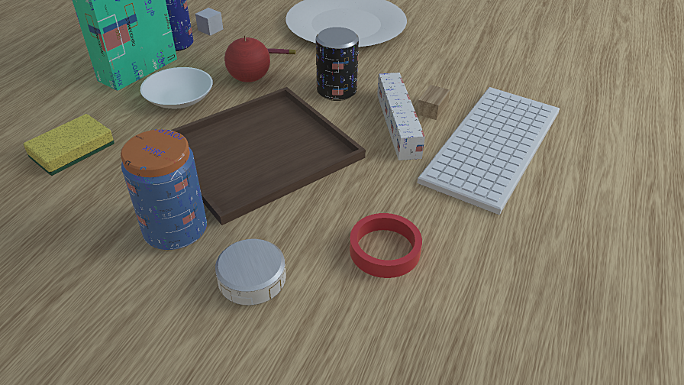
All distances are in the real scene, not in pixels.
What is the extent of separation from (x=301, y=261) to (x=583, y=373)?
14.09 inches

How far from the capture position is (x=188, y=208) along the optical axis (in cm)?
73.0

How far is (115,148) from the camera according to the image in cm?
92.5

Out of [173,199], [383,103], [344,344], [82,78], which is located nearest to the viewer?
[344,344]

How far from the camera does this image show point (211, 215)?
2.669ft

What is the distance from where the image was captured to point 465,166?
2.871 feet

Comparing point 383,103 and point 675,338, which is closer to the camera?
point 675,338

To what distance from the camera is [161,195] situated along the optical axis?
694mm

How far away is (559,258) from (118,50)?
0.80 meters

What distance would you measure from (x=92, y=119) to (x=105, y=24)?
17.0cm

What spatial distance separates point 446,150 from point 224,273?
1.330 ft

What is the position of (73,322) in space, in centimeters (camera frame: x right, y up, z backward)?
(-31.6, -15.3, -67.8)

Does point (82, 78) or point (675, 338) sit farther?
point (82, 78)

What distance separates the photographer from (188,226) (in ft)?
2.44

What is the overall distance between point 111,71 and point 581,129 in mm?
828

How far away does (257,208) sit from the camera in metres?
0.82

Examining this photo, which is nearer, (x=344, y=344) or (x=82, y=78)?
(x=344, y=344)

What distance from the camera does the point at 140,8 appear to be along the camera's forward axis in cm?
102.0

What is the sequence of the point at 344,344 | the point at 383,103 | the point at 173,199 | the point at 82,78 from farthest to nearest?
1. the point at 82,78
2. the point at 383,103
3. the point at 173,199
4. the point at 344,344

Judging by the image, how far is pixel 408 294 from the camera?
0.71 meters

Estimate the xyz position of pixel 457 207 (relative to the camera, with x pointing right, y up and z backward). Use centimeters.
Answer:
(16.8, -2.2, -83.3)

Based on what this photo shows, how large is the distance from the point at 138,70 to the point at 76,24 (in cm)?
29.3

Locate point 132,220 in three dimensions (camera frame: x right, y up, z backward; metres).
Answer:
(-0.293, -0.039, -0.805)
